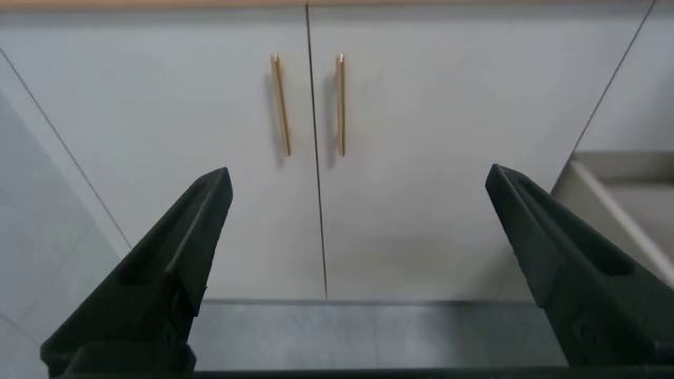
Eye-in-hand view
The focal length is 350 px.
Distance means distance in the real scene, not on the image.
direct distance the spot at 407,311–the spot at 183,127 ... 28.1 inches
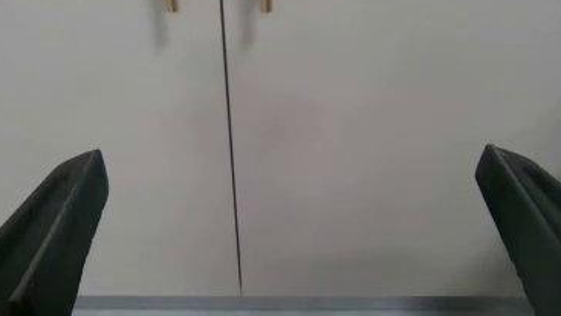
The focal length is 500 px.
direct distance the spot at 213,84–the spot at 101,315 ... 20.4 inches
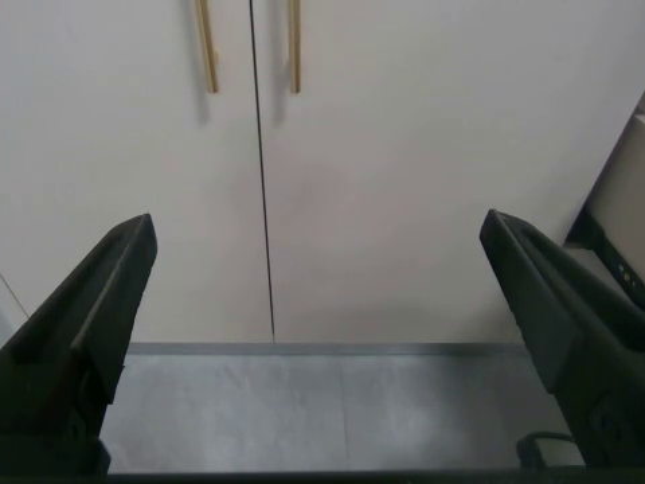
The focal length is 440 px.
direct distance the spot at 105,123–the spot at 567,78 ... 18.6 inches
